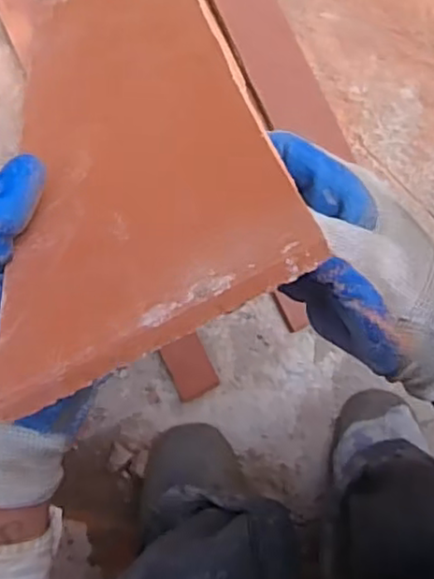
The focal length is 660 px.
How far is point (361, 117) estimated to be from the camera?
637mm

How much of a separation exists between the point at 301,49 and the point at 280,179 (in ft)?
1.416

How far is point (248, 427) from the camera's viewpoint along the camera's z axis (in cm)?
65.8

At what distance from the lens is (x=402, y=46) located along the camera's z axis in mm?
630

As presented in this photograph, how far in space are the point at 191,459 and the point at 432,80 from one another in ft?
1.415

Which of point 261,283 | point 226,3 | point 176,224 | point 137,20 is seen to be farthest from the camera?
point 226,3

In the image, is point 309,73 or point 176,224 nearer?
point 176,224

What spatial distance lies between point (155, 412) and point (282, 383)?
0.127 metres

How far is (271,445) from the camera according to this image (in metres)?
0.660

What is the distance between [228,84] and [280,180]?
86 mm

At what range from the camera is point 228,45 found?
61.0 centimetres

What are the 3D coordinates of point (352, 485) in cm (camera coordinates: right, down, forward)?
(10.6, 15.3, 52.4)

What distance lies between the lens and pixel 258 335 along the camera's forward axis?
0.650 meters

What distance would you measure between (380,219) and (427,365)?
0.074m

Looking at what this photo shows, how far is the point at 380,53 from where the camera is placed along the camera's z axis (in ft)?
2.073

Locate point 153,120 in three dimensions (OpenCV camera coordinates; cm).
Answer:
(-3.2, -8.5, 32.8)

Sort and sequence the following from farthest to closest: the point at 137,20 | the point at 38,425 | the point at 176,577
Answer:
1. the point at 137,20
2. the point at 176,577
3. the point at 38,425

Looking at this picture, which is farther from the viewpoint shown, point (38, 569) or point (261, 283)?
point (38, 569)

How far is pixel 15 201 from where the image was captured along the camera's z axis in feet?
0.970

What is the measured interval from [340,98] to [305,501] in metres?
0.400

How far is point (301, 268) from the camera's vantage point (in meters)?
0.222

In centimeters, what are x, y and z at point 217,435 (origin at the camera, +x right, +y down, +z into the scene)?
(0.1, 13.8, 64.0)

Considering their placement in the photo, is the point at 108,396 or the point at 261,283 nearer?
the point at 261,283
